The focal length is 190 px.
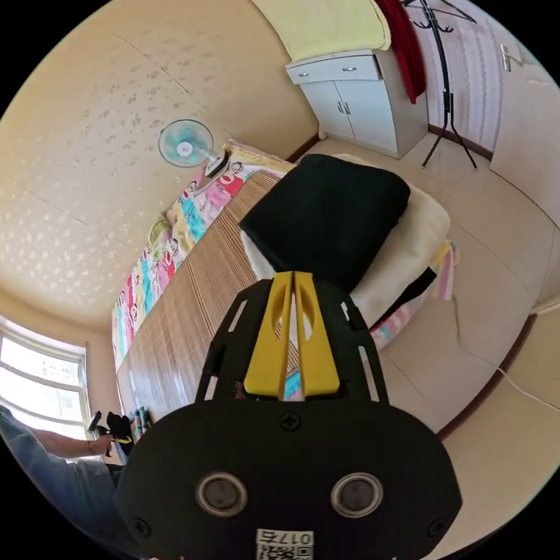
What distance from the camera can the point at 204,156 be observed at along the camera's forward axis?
3.551 ft

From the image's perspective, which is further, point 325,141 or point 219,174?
point 325,141

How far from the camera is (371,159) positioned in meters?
1.24

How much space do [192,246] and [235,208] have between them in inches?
13.53

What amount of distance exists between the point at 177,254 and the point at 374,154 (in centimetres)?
170.9

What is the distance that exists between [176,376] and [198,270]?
0.52 metres

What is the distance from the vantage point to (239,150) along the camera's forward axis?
3.468 ft

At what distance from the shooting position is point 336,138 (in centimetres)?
150.8

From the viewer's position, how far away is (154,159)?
41.38 inches

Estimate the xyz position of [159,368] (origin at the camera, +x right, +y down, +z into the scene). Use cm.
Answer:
(-65.3, 47.3, 81.5)

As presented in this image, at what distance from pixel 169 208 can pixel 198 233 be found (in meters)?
0.75

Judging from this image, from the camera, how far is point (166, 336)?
0.85m

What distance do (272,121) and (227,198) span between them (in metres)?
1.07

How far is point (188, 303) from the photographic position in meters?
0.82

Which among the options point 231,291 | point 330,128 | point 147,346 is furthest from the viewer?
point 330,128

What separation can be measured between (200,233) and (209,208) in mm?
169

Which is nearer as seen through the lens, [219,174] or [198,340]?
[198,340]

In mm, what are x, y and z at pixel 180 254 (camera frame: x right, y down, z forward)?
(-603, -150, 1029)

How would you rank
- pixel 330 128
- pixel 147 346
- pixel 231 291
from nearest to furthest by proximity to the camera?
pixel 231 291
pixel 147 346
pixel 330 128

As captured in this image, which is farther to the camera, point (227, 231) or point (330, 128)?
point (330, 128)

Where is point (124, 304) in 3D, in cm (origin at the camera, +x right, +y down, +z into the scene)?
(-149.0, 23.4, 141.5)

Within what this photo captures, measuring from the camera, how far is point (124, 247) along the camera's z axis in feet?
4.46

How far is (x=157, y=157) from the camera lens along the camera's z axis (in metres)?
1.06
